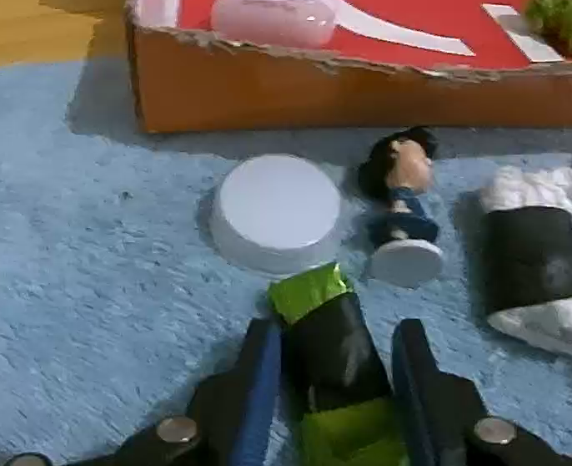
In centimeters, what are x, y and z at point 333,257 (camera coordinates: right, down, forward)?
(1.4, 0.7, 15.1)

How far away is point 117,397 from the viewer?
12.1cm

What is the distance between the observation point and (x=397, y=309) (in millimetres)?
143

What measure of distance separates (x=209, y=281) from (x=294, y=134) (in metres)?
0.07

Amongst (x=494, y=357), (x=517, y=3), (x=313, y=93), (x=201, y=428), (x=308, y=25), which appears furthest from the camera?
(x=517, y=3)

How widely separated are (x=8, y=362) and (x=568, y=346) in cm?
15.6

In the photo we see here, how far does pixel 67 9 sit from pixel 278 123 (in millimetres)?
151

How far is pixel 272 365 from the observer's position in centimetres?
11.3

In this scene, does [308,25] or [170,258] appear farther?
[308,25]

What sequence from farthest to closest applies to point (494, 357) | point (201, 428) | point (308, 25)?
1. point (308, 25)
2. point (494, 357)
3. point (201, 428)

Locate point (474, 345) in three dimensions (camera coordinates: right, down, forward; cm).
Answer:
(5.3, 3.3, 13.7)

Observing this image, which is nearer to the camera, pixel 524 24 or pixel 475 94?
pixel 475 94

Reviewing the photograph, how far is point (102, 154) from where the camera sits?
0.553ft

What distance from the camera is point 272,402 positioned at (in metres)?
0.11

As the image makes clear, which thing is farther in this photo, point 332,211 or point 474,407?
point 332,211

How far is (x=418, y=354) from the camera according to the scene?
10.3 cm

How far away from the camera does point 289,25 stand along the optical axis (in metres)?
0.18

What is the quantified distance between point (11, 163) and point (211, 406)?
12.5cm

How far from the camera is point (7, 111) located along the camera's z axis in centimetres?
17.8

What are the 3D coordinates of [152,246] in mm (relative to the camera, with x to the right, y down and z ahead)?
(-40, 4, 149)

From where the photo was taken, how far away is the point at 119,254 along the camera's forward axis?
0.479ft

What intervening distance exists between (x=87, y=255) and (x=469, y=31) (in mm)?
212

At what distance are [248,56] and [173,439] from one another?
107 mm
